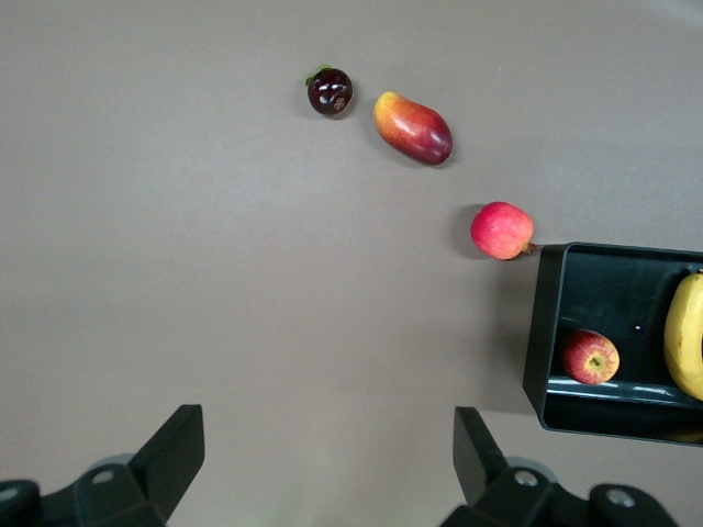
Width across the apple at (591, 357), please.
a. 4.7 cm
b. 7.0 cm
b.

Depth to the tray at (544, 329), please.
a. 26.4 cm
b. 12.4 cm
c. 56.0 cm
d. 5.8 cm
c.

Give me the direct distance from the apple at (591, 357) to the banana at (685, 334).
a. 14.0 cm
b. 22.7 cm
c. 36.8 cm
a.

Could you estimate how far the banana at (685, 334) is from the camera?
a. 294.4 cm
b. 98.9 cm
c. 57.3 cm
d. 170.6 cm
c.

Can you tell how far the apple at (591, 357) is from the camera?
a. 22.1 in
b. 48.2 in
a.

